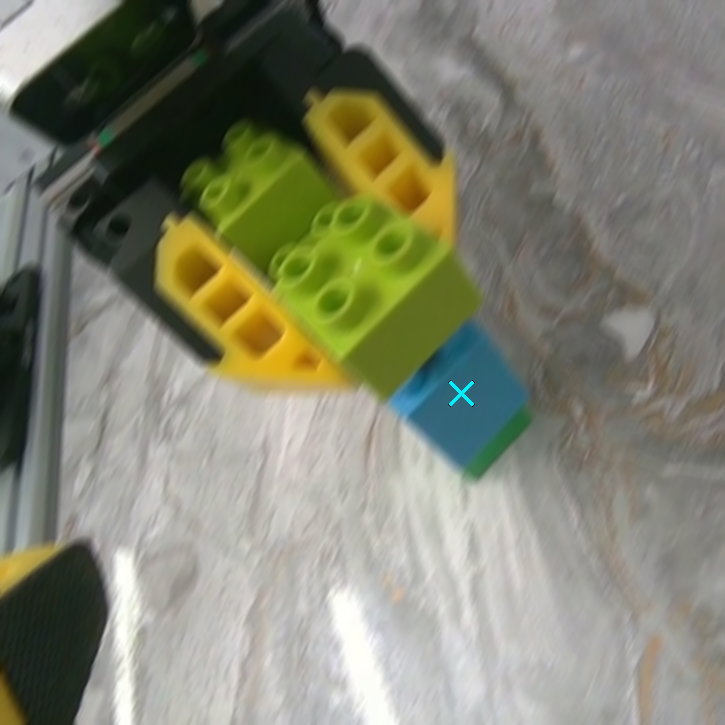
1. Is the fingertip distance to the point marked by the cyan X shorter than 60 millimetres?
No.
